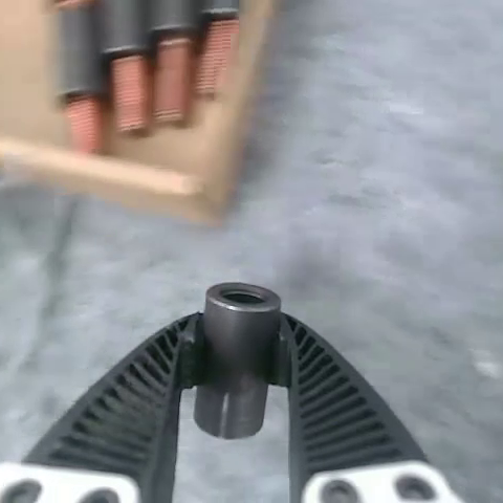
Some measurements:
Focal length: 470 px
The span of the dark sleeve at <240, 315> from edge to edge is 2 cm.
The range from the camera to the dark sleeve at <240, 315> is 11 cm.
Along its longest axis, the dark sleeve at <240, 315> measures 4 cm.
